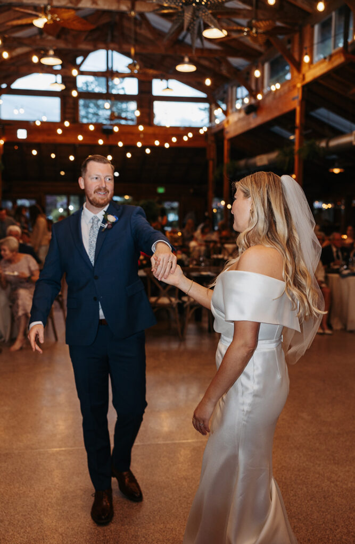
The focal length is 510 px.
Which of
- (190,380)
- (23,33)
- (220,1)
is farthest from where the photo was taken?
(23,33)

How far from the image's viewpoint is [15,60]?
15641mm

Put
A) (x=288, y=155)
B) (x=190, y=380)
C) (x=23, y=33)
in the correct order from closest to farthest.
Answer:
(x=190, y=380) < (x=288, y=155) < (x=23, y=33)

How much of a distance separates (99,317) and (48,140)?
15570mm

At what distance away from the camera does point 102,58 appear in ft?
56.9

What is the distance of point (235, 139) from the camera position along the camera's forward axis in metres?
17.3

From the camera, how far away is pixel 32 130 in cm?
1681

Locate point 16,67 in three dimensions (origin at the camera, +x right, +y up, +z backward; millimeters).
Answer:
(-4826, 6160, -15336)

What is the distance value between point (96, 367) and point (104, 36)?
16047 millimetres

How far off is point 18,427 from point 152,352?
2.42 m

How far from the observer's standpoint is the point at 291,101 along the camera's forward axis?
11.8 metres

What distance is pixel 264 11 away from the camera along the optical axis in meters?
10.4

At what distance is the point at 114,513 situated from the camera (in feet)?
8.40

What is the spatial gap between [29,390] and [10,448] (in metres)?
1.22

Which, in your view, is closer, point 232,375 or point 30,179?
point 232,375

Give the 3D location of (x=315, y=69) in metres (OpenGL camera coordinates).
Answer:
(2.85, 4.19, -10.56)

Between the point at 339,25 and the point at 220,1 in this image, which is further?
the point at 339,25

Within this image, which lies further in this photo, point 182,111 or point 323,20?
point 182,111

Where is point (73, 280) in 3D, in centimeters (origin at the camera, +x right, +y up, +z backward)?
(-50, -4, -247)

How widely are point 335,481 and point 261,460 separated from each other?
4.18 ft

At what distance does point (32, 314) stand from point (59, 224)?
1.54 ft

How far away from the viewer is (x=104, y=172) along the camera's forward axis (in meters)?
2.45

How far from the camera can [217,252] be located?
37.2ft
